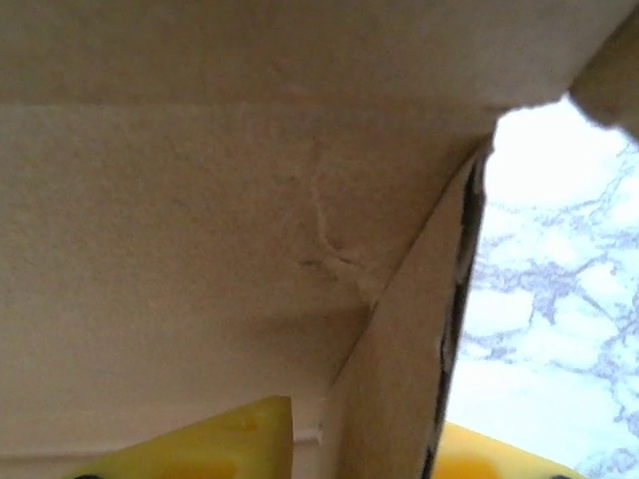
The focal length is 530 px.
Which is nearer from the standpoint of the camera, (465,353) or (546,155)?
(465,353)

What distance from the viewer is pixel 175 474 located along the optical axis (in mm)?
70

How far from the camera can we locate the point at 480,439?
74 mm

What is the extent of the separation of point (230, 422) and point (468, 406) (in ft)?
0.573

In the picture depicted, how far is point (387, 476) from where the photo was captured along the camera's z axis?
0.065m

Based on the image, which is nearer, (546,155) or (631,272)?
(631,272)

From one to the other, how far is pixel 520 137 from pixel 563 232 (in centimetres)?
6.4

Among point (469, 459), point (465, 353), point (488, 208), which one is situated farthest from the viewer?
point (488, 208)

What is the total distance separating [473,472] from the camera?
7.1 centimetres

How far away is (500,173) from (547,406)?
0.407 feet

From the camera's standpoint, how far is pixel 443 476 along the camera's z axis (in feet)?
0.231

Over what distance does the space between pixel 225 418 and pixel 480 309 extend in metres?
0.193

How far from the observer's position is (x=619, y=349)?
0.239m

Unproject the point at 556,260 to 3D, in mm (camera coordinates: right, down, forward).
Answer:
(119, 10, 262)

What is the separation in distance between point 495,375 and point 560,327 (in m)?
0.040

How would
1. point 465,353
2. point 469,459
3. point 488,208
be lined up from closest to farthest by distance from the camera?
point 469,459 → point 465,353 → point 488,208

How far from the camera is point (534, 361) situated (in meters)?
0.238

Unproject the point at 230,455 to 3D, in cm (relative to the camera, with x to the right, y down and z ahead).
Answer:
(-1.2, 2.9, 7.1)

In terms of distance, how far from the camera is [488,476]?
0.068 m

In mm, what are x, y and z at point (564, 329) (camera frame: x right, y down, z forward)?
(114, 42, 245)

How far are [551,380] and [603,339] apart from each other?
0.110 feet

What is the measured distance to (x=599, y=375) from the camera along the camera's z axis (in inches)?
9.22
